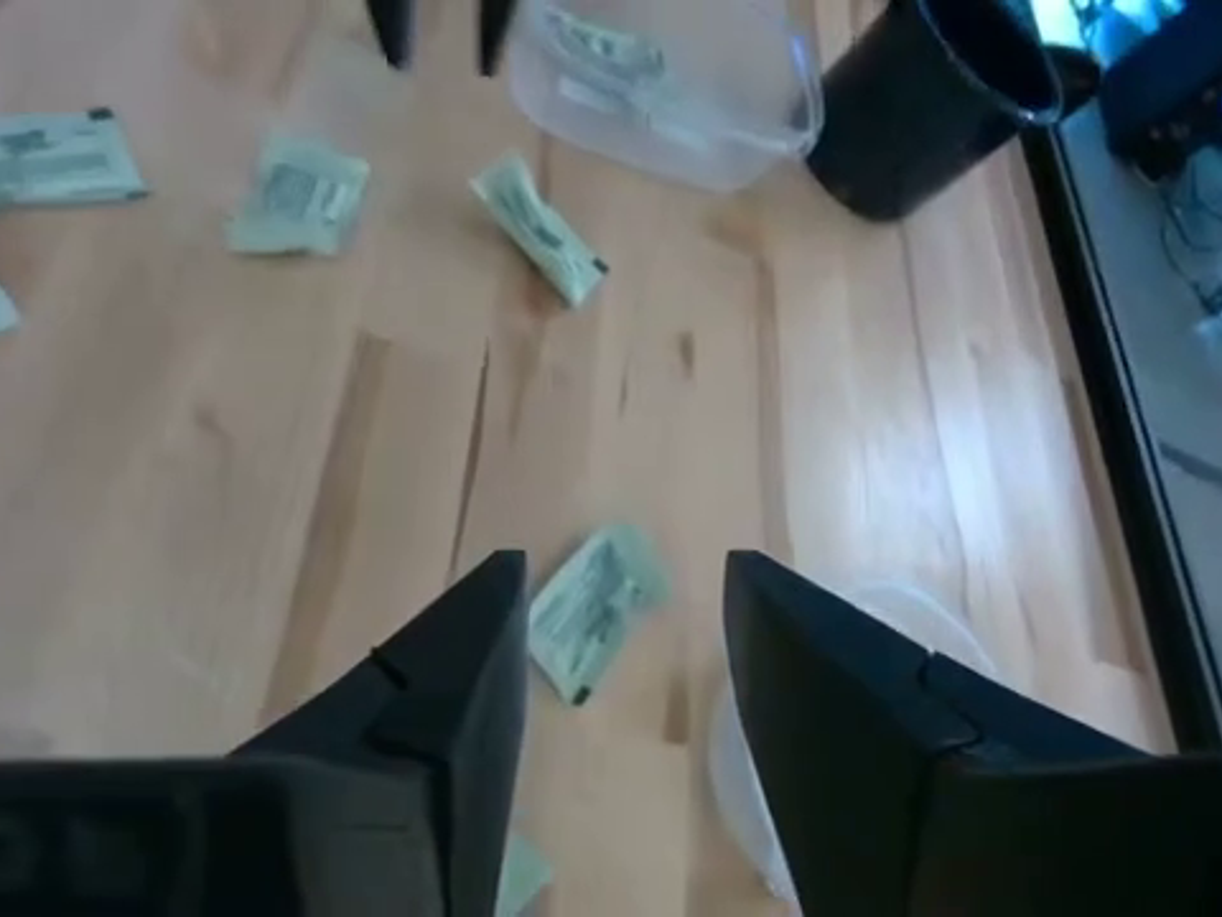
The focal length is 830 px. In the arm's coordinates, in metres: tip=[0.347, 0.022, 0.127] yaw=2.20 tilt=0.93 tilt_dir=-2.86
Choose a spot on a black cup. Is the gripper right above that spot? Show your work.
Black cup: pixel (940, 85)
Where the gripper would land: (391, 747)
Offset right in the picture ≈ 0.202 m
Offset up in the picture ≈ 0.286 m
Picture right, in the arm's axes = (cos(yaw), sin(yaw)) = (cos(2.20), sin(2.20)) = (-0.589, 0.808)
Picture up, in the arm's axes = (-sin(yaw), cos(yaw)) = (-0.808, -0.589)
Move = offset right × picture right + offset up × picture up = 0.202 × (-0.589, 0.808) + 0.286 × (-0.808, -0.589) = (-0.350, -0.005) m
Goal = tip + move = (0.347, 0.022) + (-0.350, -0.005) = (-0.003, 0.017) m
Distance to move = √((-0.350)² + (-0.005)²) = 0.350 m
Lined up (within 0.02 m)? 0.350 ≥ 0.02, so no
